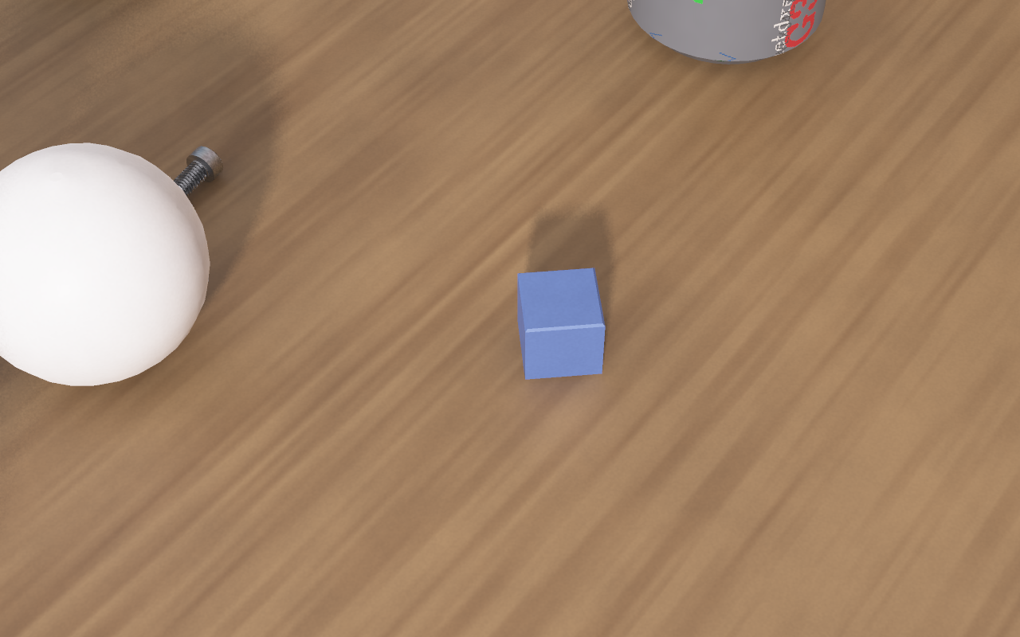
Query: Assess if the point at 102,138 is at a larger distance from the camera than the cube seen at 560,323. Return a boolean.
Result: true
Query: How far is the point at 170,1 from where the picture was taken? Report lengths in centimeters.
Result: 44.7 centimetres
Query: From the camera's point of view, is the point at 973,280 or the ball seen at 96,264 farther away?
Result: the point at 973,280
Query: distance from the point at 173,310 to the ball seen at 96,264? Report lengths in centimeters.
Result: 2.2 centimetres
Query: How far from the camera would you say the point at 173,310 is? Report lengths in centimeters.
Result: 32.3 centimetres
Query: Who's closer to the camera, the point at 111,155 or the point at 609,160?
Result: the point at 111,155
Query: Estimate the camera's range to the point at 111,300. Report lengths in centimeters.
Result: 31.1 centimetres
